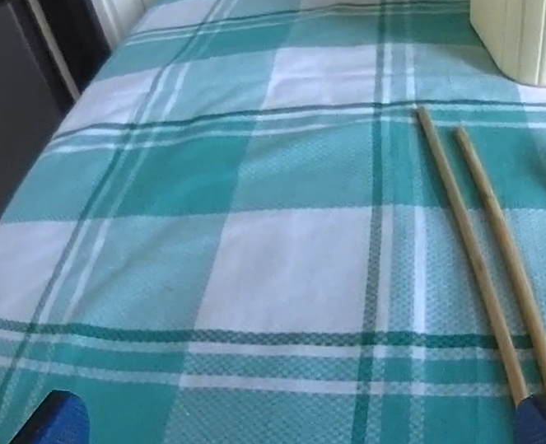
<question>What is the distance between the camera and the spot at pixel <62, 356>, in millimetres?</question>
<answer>It's roughly 236 millimetres from the lens.</answer>
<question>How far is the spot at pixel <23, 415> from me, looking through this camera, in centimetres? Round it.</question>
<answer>It's 21 centimetres away.</answer>
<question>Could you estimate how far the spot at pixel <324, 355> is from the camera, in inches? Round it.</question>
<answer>I'd estimate 8 inches.</answer>
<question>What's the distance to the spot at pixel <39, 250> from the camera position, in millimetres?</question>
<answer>The depth is 297 millimetres.</answer>
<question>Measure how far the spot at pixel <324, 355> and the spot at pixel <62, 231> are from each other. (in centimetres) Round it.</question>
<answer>Just about 19 centimetres.</answer>
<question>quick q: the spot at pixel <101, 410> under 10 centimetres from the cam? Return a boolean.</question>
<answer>false</answer>
